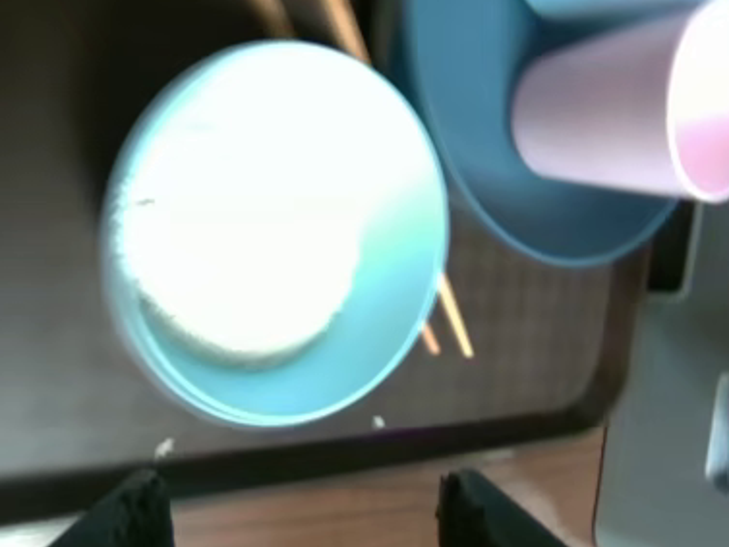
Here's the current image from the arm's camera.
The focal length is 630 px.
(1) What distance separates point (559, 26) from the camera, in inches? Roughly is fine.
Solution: About 12 in.
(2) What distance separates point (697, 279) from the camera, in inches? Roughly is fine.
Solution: About 14 in.
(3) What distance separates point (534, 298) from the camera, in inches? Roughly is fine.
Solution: About 13 in.
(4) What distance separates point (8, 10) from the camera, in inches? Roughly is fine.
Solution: About 7 in.
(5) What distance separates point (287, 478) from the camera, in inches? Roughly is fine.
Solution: About 10 in.
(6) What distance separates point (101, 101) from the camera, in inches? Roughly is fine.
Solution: About 8 in.
